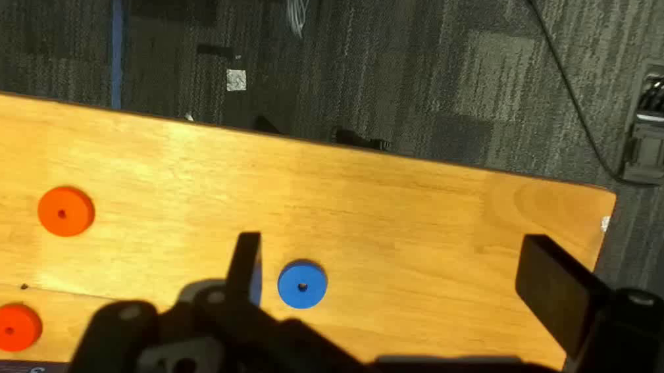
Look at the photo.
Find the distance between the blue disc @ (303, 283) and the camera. 37.0 cm
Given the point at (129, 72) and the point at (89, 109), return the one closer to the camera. the point at (89, 109)
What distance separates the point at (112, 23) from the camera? 111.9 cm
